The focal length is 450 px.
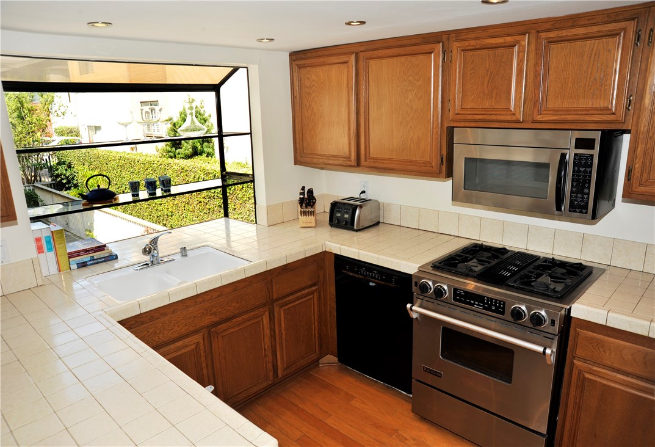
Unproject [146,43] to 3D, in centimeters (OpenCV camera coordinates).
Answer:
(-104, -104, 259)

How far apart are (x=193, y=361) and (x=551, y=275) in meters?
1.91

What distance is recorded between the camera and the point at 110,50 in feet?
8.07

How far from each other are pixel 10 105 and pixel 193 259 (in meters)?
1.30

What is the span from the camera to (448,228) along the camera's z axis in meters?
3.02

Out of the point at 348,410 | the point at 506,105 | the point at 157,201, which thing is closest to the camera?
the point at 506,105

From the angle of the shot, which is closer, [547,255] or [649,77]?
[649,77]

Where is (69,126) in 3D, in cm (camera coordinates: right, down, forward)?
(-153, -58, 267)

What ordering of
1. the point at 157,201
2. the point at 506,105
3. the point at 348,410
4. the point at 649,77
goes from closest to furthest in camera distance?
the point at 649,77, the point at 506,105, the point at 348,410, the point at 157,201

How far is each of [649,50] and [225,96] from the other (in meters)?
2.61

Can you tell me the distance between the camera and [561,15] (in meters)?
2.04

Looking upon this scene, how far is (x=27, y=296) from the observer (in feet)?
7.34

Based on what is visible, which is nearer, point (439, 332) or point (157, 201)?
point (439, 332)

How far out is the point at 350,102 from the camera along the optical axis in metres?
2.95

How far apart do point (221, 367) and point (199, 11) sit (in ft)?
6.02

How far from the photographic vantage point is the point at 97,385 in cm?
150

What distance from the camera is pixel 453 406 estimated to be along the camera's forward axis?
2434 millimetres

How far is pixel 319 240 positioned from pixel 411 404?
117 cm

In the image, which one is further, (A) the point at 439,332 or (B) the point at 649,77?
(A) the point at 439,332

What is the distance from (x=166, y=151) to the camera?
3.50 metres

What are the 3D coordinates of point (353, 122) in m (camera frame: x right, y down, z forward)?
(0.17, -0.67, 2.97)

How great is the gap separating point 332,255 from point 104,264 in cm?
138

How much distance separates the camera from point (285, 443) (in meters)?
2.50
